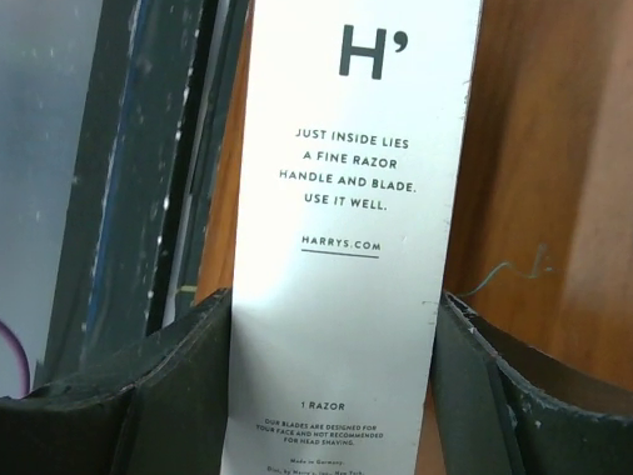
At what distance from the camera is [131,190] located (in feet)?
1.059

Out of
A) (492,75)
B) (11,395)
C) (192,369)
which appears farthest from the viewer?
(11,395)

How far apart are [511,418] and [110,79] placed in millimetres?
346

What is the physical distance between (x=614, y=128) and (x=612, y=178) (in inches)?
0.66

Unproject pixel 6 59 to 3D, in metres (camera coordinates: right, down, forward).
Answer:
(-0.279, -0.161, 0.451)

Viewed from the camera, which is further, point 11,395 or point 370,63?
point 11,395

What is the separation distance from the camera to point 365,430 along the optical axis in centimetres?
13.0

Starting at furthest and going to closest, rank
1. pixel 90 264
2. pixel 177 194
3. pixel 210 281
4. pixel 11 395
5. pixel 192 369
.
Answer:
pixel 11 395
pixel 90 264
pixel 177 194
pixel 210 281
pixel 192 369

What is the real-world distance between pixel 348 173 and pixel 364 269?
24mm

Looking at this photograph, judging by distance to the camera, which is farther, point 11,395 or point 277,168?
point 11,395

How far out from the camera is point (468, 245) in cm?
18.7

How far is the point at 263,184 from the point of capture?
124 mm

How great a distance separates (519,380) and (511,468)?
0.043 feet

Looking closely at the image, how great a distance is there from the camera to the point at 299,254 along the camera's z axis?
0.408 feet

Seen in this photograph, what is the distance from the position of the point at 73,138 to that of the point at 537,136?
32.8 cm

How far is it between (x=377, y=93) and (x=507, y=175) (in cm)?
8.2

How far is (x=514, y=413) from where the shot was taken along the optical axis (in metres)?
0.072

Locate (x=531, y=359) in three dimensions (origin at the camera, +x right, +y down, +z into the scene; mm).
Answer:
(39, 22, 88)

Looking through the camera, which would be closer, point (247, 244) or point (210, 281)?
point (247, 244)

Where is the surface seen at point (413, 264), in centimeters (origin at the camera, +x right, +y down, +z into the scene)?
(2.5, 0.7, 12.5)

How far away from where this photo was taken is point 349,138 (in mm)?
121

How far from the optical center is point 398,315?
0.415 feet

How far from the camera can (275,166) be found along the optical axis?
12.3cm
